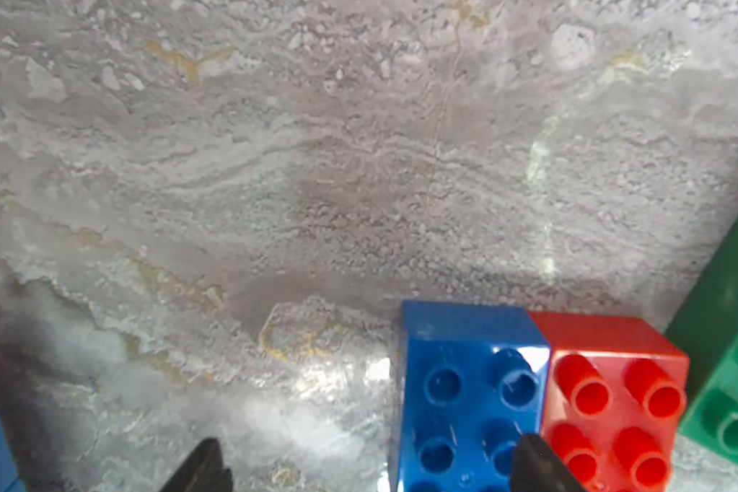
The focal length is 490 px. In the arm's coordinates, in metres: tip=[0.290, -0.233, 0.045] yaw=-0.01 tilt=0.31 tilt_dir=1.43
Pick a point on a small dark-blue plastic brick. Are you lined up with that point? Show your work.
Small dark-blue plastic brick: pixel (465, 426)
Going straight down, the gripper lands at: (367, 367)
Offset right in the image ≈ 0.022 m
Offset up in the image ≈ -0.004 m
Image right, in the arm's axes = (cos(yaw), sin(yaw)) = (cos(-0.01), sin(-0.01)) = (1.000, -0.010)
Image up, in the arm's axes = (-sin(yaw), cos(yaw)) = (0.010, 1.000)
Move = offset right × image right + offset up × image up = 0.022 × (1.000, -0.010) + (-0.004) × (0.010, 1.000) = (0.022, -0.004) m
New position = tip + move = (0.290, -0.233) + (0.022, -0.004) = (0.312, -0.237) m
Length of the move = √(0.022² + (-0.004)²) = 0.022 m
Lined up (within 0.02 m)? 0.022 ≥ 0.02, so no
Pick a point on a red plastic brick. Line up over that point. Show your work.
Red plastic brick: pixel (613, 408)
Going straight down, the gripper lands at: (367, 367)
Offset right in the image ≈ 0.056 m
Offset up in the image ≈ 0.000 m
Image right, in the arm's axes = (cos(yaw), sin(yaw)) = (cos(-0.01), sin(-0.01)) = (1.000, -0.010)
Image up, in the arm's axes = (-sin(yaw), cos(yaw)) = (0.010, 1.000)
Move = offset right × image right + offset up × image up = 0.056 × (1.000, -0.010) + 0.000 × (0.010, 1.000) = (0.056, -0.001) m
New position = tip + move = (0.290, -0.233) + (0.056, -0.001) = (0.346, -0.234) m
Length of the move = √(0.056² + (-0.001)²) = 0.056 m
Already lined up (within 0.02 m)? 0.056 ≥ 0.02, so no
